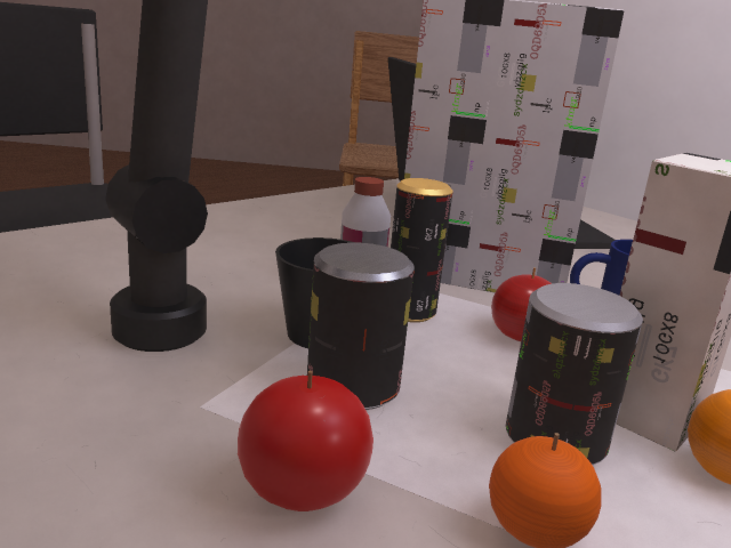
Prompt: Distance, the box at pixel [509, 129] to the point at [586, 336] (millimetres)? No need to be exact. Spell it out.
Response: three hundred twenty-six millimetres

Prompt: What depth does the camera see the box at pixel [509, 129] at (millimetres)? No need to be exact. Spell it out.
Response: six hundred sixty-eight millimetres

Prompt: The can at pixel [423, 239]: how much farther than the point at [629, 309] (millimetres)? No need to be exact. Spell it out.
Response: one hundred seventy-nine millimetres

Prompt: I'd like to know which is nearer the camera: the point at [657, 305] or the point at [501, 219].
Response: the point at [657, 305]

